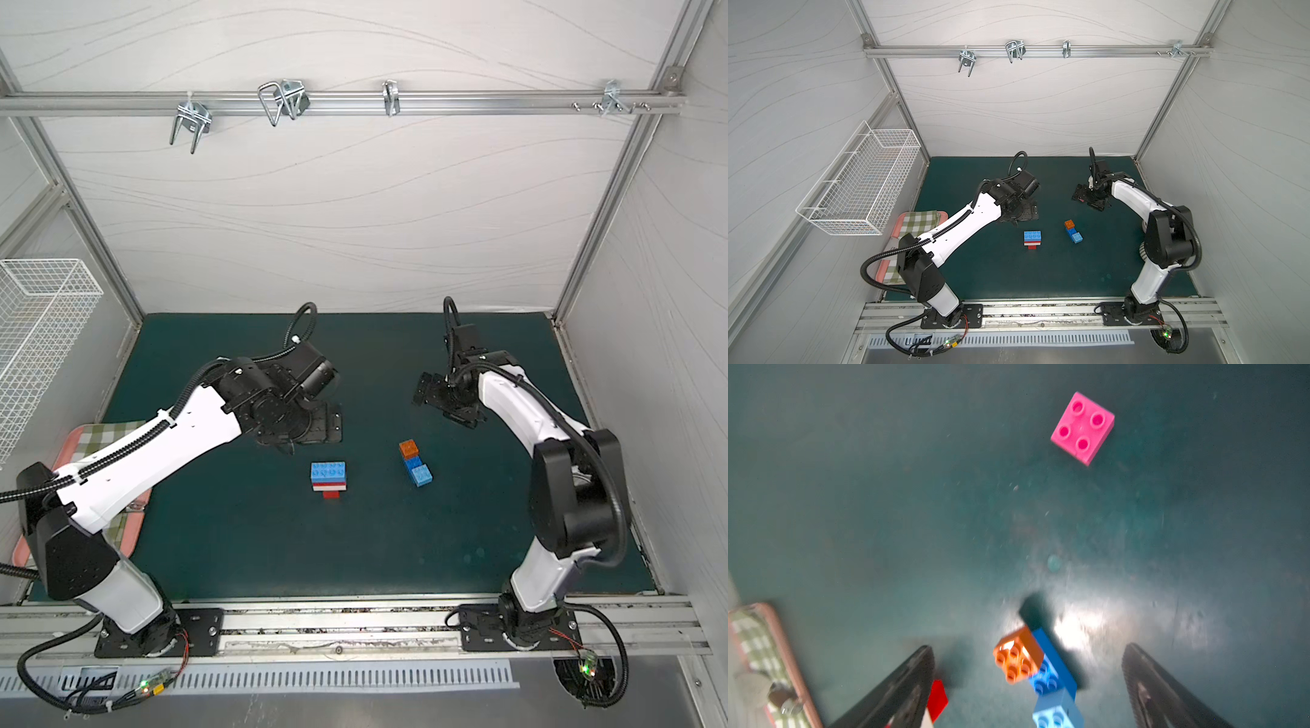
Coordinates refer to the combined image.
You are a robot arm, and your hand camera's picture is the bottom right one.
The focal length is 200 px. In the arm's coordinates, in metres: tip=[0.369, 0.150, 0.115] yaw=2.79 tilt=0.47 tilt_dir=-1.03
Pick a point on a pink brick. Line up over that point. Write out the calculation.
Pink brick: pixel (1082, 427)
Where the gripper would land: (1063, 583)
Gap right in the picture ≈ 0.012 m
Gap up in the picture ≈ 0.118 m
Picture right, in the arm's axes = (cos(yaw), sin(yaw)) = (cos(2.79), sin(2.79)) = (-0.939, 0.344)
Picture up, in the arm's axes = (-sin(yaw), cos(yaw)) = (-0.344, -0.939)
Move = gap right × picture right + gap up × picture up = 0.012 × (-0.939, 0.344) + 0.118 × (-0.344, -0.939) = (-0.052, -0.107) m
Target = tip + move = (0.369, 0.150) + (-0.052, -0.107) = (0.317, 0.043) m
Distance to move = √((-0.052)² + (-0.107)²) = 0.119 m
Already lined up (within 0.02 m)? 0.119 ≥ 0.02, so no
